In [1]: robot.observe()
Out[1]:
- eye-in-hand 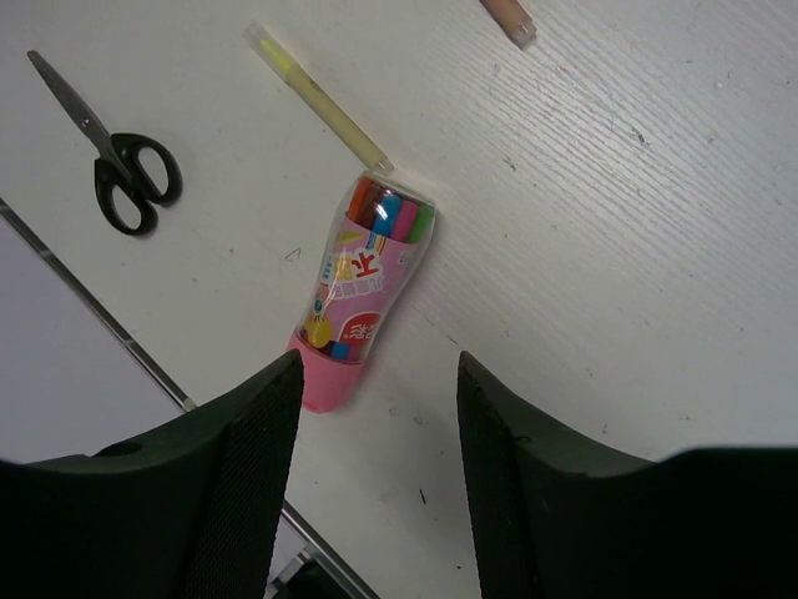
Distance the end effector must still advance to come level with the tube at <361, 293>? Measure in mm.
77

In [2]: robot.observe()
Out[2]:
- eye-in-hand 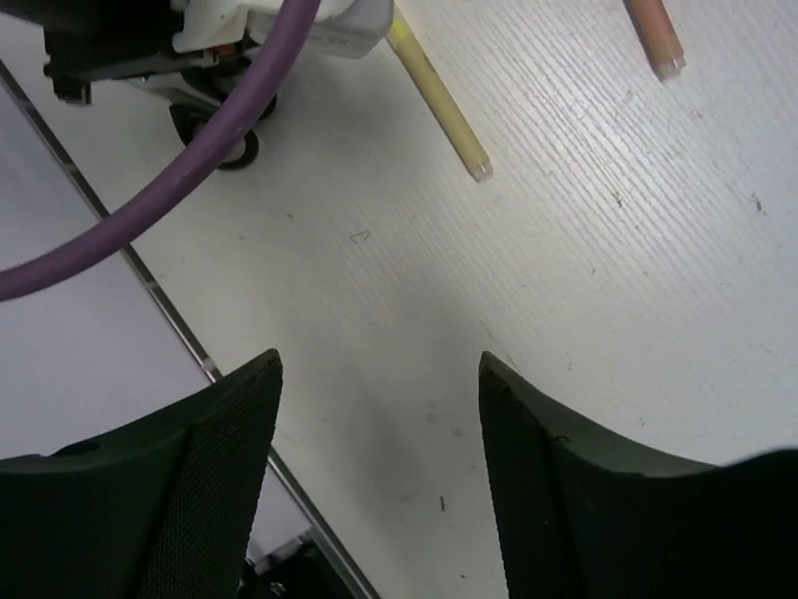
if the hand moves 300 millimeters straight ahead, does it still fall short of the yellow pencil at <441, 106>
Nope.

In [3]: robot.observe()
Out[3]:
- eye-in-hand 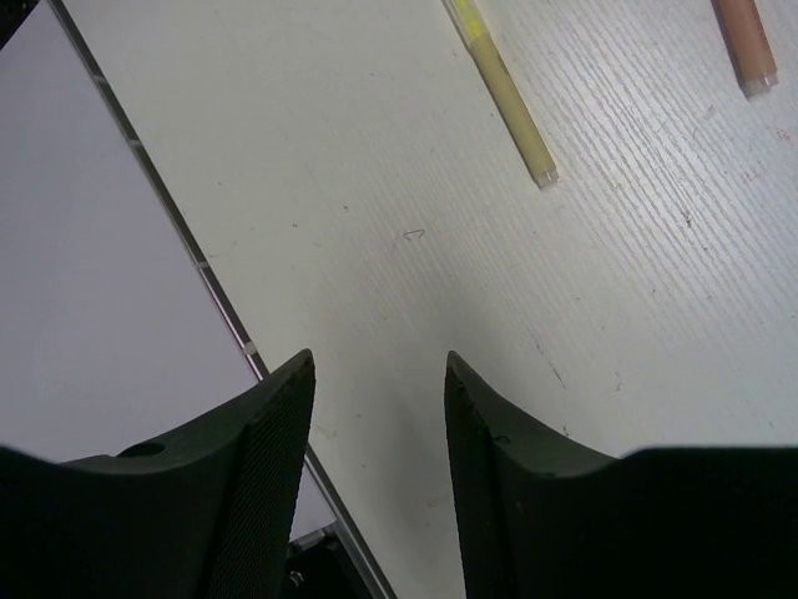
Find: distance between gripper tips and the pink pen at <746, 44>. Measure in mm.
214

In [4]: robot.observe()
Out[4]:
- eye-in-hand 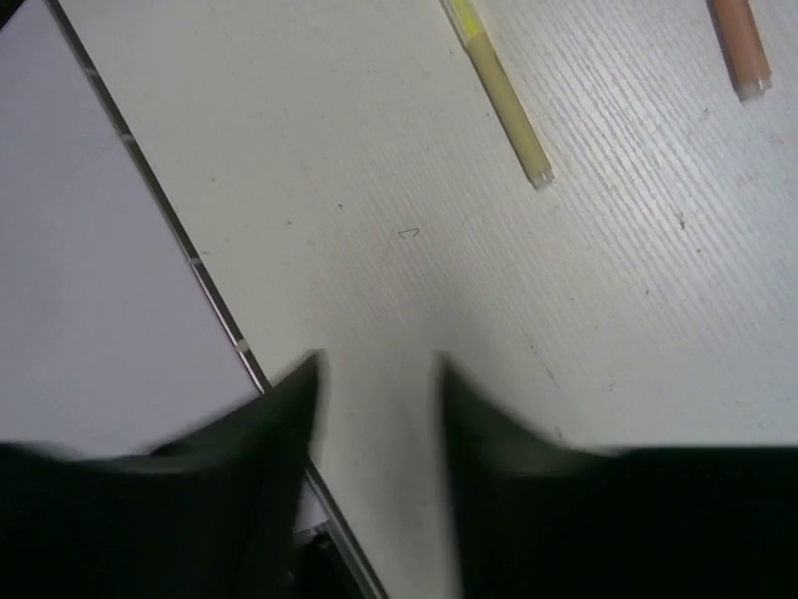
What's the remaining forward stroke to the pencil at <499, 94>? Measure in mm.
156

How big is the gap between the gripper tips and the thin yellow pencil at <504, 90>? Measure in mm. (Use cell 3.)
168

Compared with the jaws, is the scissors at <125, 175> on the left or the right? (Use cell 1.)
left

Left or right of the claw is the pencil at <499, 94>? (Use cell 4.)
right

